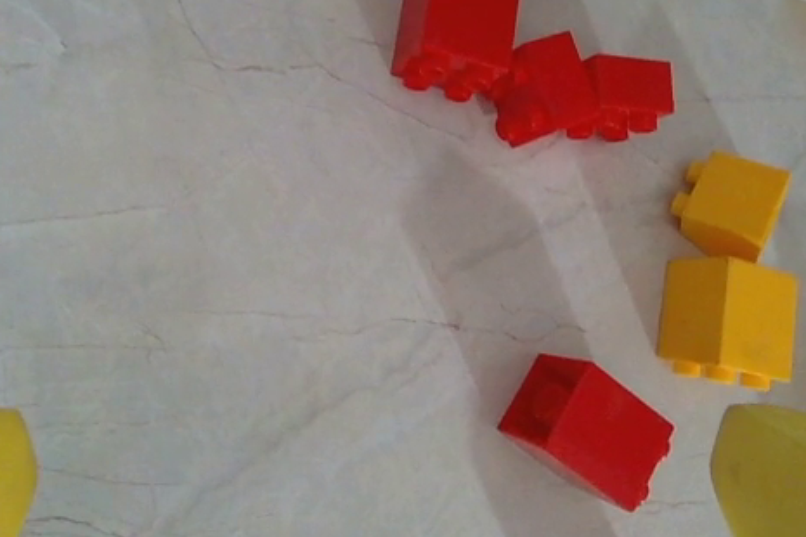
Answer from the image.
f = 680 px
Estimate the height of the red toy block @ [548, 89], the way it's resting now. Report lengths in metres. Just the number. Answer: 0.032
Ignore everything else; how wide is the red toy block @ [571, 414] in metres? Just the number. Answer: 0.032
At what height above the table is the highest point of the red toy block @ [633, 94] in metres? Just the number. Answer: 0.032
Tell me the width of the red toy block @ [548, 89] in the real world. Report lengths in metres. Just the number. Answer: 0.033
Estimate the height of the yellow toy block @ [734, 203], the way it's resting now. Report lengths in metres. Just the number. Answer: 0.030
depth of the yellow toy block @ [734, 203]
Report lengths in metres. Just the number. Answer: 0.253
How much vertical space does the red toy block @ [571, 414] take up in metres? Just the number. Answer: 0.031
